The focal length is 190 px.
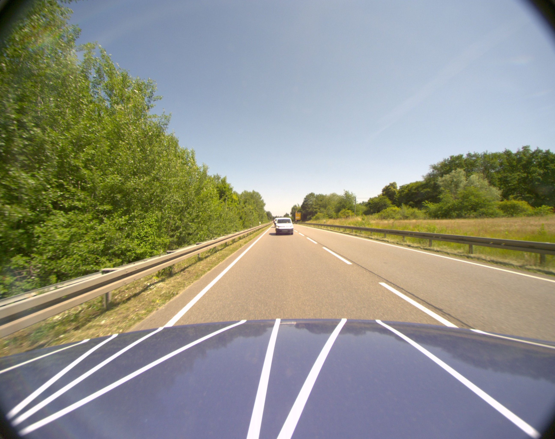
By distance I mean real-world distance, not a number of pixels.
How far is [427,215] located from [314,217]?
31.6m

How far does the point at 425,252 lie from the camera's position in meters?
8.75

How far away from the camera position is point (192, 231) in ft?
33.7

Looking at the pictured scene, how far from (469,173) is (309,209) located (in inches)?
1741

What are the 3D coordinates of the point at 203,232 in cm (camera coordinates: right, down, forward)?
(-494, 74, 1285)

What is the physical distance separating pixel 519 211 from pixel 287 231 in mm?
37361

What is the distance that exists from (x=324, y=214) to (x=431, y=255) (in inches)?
1951

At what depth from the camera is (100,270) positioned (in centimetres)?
467

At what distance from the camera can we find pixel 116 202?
524cm

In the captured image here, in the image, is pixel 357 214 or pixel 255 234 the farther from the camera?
pixel 357 214

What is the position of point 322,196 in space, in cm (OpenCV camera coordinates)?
(1630, -945, 7237)

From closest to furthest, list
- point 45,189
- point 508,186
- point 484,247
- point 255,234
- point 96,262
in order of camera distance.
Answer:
1. point 45,189
2. point 96,262
3. point 484,247
4. point 255,234
5. point 508,186

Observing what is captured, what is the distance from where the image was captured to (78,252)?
170 inches

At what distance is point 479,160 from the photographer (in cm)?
4506

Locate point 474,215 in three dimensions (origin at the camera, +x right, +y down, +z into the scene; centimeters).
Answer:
(3158, -93, 3145)

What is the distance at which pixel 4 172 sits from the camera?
4.00 meters

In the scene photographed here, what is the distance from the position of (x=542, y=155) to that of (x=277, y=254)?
63307mm

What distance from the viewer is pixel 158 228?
313 inches

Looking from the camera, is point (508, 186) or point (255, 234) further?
point (508, 186)

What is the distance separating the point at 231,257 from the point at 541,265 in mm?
10029

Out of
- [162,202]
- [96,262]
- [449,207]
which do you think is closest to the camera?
[96,262]

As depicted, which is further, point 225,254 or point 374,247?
point 374,247

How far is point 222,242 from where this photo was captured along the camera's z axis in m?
9.49
